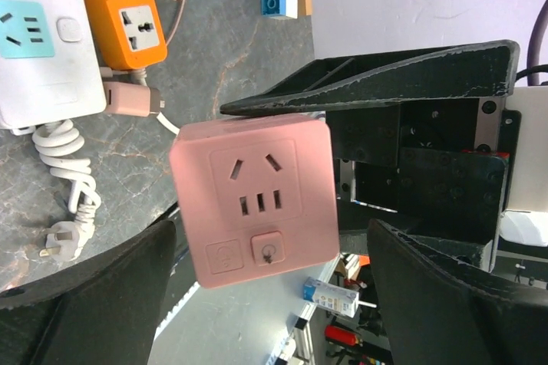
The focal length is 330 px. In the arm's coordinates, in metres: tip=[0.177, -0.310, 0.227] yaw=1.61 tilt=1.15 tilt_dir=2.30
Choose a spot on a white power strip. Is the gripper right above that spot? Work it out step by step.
White power strip: pixel (21, 37)
Going straight down, the gripper lands at: (269, 223)
Gap right in the picture ≈ -0.002 m
Gap up in the picture ≈ 0.094 m
Picture right, in the arm's axes = (cos(yaw), sin(yaw)) = (cos(1.61), sin(1.61)) = (-0.039, 0.999)
Picture up, in the arm's axes = (-sin(yaw), cos(yaw)) = (-0.999, -0.039)
Move = gap right × picture right + gap up × picture up = -0.002 × (-0.039, 0.999) + 0.094 × (-0.999, -0.039) = (-0.094, -0.006) m
Target = tip + move = (0.177, -0.310) + (-0.094, -0.006) = (0.083, -0.316) m
Distance to move = √((-0.094)² + (-0.006)²) = 0.094 m
Lined up (within 0.02 m)? 0.094 ≥ 0.02, so no
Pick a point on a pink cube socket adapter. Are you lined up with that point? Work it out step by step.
Pink cube socket adapter: pixel (253, 171)
Going straight down, the gripper lands at: (269, 223)
Gap right in the picture ≈ -0.023 m
Gap up in the picture ≈ 0.030 m
Picture right, in the arm's axes = (cos(yaw), sin(yaw)) = (cos(1.61), sin(1.61)) = (-0.039, 0.999)
Picture up, in the arm's axes = (-sin(yaw), cos(yaw)) = (-0.999, -0.039)
Move = gap right × picture right + gap up × picture up = -0.023 × (-0.039, 0.999) + 0.030 × (-0.999, -0.039) = (-0.029, -0.024) m
Target = tip + move = (0.177, -0.310) + (-0.029, -0.024) = (0.148, -0.334) m
Distance to move = √((-0.029)² + (-0.024)²) = 0.038 m
Lined up (within 0.02 m)? 0.038 ≥ 0.02, so no
